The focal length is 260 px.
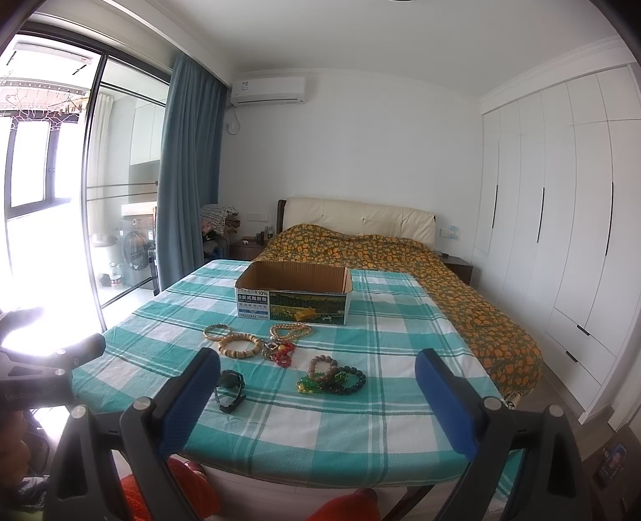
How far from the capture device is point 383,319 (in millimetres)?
657

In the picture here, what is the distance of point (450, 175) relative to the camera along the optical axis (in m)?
2.63

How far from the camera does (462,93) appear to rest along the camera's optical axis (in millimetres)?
2359

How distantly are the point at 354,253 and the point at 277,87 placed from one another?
6.596 feet

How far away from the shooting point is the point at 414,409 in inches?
13.57

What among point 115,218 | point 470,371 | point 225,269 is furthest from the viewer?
point 115,218

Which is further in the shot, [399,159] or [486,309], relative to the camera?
[399,159]

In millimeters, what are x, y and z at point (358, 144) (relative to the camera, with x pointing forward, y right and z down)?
(2630, 420, -1296)

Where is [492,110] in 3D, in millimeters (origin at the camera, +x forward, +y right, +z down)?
(2152, 2045, -1821)

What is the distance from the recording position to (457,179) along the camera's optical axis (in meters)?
2.64

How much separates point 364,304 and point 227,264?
61.1 centimetres

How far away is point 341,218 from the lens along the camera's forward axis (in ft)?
8.73

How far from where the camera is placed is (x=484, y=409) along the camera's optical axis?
2.54 inches

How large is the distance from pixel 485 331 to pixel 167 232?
91.88 inches

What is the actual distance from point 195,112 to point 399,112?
216.2 cm

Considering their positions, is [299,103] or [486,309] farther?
[299,103]

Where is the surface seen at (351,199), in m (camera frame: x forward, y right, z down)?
(2.778, 0.339, -0.673)

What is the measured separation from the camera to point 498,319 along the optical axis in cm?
122.1

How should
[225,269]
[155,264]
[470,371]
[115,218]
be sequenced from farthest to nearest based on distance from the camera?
[115,218], [155,264], [225,269], [470,371]

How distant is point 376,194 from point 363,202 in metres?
0.18

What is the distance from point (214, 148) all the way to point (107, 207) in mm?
1608

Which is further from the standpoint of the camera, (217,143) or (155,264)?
(217,143)

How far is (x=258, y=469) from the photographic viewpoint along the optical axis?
0.792ft
